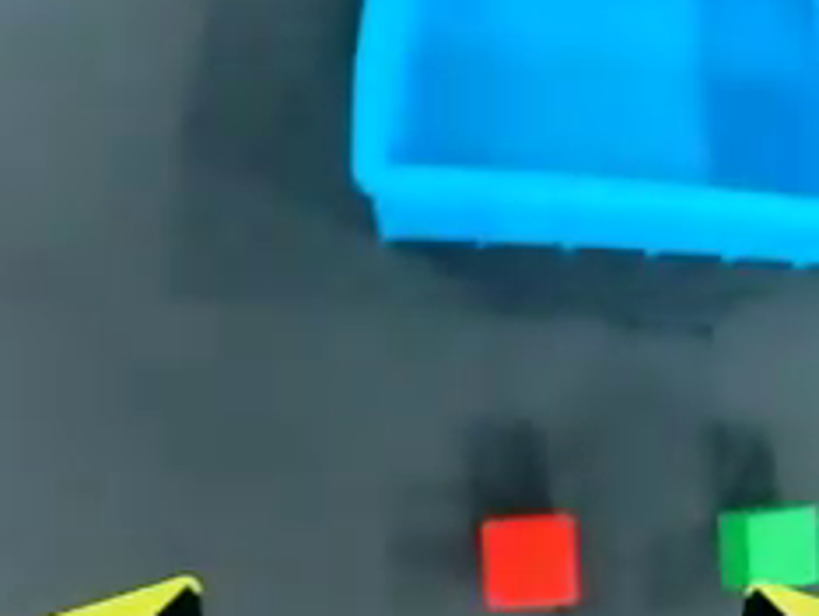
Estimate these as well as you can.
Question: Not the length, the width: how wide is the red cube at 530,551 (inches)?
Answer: ~1.2 in

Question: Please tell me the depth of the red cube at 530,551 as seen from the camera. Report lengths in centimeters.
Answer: ~24.2 cm

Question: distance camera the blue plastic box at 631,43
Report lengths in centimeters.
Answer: ~31.6 cm

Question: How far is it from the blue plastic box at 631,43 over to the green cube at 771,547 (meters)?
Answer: ~0.224 m

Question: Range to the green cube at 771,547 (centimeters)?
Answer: ~24.7 cm

